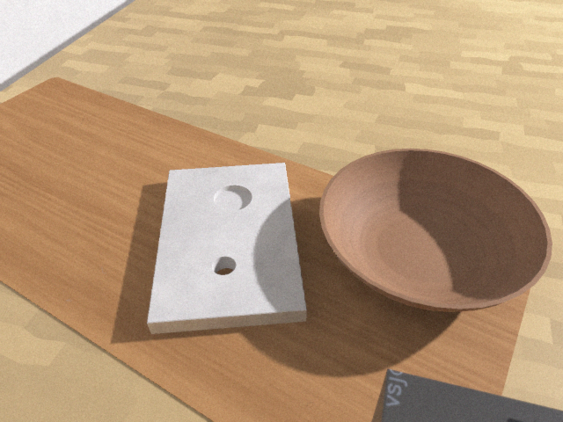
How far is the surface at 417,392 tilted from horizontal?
0°
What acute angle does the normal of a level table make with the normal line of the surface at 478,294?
39°
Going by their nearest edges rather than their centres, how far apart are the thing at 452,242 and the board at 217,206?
2.7 centimeters
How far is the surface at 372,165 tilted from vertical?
27°
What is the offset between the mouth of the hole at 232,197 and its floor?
0.5 centimeters
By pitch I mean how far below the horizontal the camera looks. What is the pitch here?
44°
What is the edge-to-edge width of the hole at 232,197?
3.3 centimeters
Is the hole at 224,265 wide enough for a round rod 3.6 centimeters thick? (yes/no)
No
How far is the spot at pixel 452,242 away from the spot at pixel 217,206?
19.5 centimeters
